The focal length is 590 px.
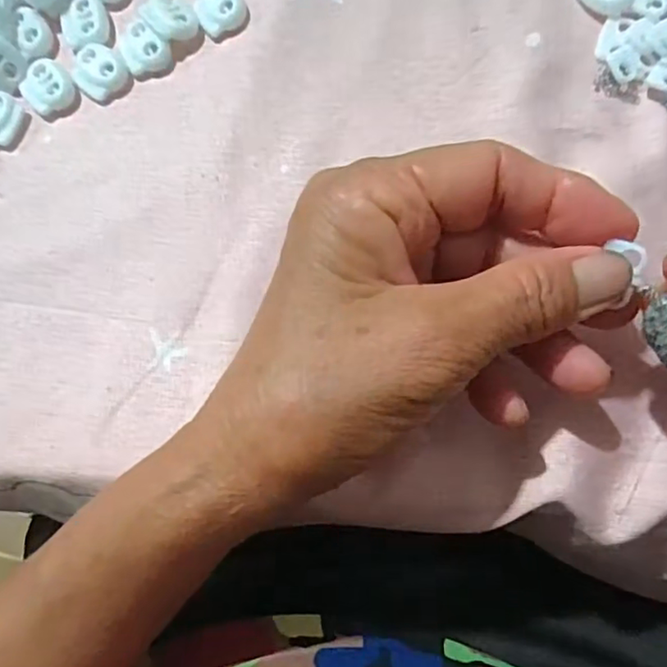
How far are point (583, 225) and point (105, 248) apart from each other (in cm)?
16.7

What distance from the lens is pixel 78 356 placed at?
0.22m

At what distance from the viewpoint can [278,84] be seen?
0.23 m

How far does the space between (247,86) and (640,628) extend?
29.5 cm

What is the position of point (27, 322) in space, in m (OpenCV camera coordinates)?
(-0.116, -0.004, 0.223)

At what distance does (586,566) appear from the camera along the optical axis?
0.27 meters

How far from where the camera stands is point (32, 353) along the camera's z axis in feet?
0.72

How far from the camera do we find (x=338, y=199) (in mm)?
152

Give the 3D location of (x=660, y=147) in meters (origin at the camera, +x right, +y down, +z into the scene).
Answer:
(0.115, -0.065, 0.212)

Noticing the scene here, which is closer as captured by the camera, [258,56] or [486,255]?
[486,255]

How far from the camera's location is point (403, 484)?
0.649 ft

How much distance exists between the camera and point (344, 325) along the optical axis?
14.3cm

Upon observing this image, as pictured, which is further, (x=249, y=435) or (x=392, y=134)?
(x=392, y=134)

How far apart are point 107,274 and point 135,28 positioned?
0.325 ft

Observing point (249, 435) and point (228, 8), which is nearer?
point (249, 435)

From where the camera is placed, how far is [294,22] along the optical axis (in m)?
0.24

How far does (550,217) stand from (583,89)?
0.09 metres

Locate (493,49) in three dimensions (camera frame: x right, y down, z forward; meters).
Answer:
(0.060, -0.106, 0.229)

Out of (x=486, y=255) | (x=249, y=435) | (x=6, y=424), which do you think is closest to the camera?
(x=249, y=435)

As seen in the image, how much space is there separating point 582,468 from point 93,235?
194 millimetres

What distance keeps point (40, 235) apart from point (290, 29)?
12.5cm

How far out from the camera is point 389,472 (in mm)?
198

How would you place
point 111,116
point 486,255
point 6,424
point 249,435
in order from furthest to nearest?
point 111,116 → point 6,424 → point 486,255 → point 249,435
